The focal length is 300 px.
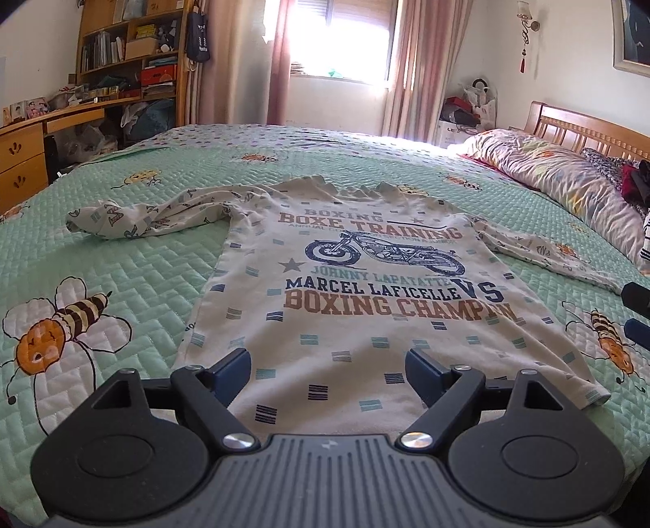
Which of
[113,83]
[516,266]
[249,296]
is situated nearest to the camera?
[249,296]

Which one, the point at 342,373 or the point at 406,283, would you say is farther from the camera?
the point at 406,283

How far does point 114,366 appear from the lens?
16.5 centimetres

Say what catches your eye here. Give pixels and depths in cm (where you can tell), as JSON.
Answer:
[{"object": "quilted mint-green bedspread", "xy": [163, 260], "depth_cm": 28.5}, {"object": "smooth floral pillow", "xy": [557, 179], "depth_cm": 87.0}, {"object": "shirt", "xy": [358, 293], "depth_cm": 26.8}, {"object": "padded bee", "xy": [61, 325]}]

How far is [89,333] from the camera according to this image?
0.184m

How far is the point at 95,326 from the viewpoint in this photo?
0.192m

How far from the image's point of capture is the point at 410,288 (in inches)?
11.27

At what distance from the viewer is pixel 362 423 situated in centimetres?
16.2

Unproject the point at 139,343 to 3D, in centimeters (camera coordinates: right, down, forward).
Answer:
(-13.9, 4.6, 18.8)

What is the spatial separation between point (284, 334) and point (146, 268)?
174mm

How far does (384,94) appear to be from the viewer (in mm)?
2198

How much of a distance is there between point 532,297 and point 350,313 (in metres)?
0.216

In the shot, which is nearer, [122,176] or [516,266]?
[516,266]

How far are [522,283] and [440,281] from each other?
115 mm

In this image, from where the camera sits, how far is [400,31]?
182.1 centimetres

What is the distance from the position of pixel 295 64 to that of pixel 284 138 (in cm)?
151.2

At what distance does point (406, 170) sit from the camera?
80.2 cm

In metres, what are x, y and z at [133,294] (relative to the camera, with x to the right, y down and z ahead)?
(-0.178, 0.012, 0.235)
